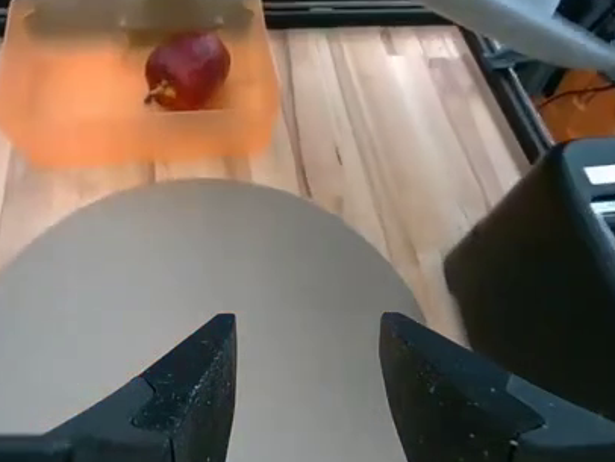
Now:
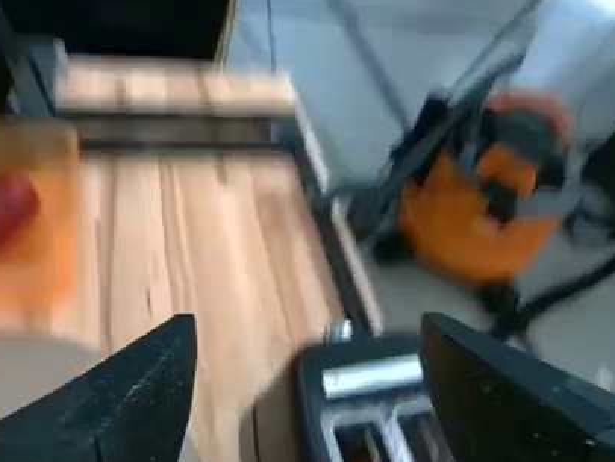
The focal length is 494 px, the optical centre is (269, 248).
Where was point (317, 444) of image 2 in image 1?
[594, 224]
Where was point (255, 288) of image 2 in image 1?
[438, 147]
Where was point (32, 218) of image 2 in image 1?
[224, 75]
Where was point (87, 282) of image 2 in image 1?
[277, 138]
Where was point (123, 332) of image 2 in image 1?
[319, 182]
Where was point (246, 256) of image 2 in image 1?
[424, 119]
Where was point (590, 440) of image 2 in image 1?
on the gripper
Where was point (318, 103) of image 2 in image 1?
hidden
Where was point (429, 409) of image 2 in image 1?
out of view
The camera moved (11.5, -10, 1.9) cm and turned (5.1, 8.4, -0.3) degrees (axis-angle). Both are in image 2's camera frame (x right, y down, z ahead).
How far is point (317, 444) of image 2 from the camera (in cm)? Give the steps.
Same point in image 1: (594, 224)
Lens distortion: small
Corrected for the turn = (594, 224) rotated by (-5.1, -8.4, 0.3) degrees = (499, 270)
Shift in x = 499 - 317 = 182 px
Pixels from centre = 499 - 269 = 230 px
Depth = (focal length × move right - pixels from centre × move ahead) / shift = (494 × 11.5 - 230 × 1.9) / 182 = (5681 - 437) / 182 = 5244 / 182 = 28.8 cm
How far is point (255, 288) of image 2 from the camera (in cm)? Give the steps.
Same point in image 1: (438, 147)
Lens distortion: small
Corrected for the turn = (438, 147) rotated by (-5.1, -8.4, 0.3) degrees = (359, 196)
Shift in x = 359 - 255 = 104 px
Pixels from centre = 359 - 269 = 90 px
Depth = (focal length × move right - pixels from centre × move ahead) / shift = (494 × 11.5 - 90 × 1.9) / 104 = (5681 - 171) / 104 = 5510 / 104 = 53.0 cm
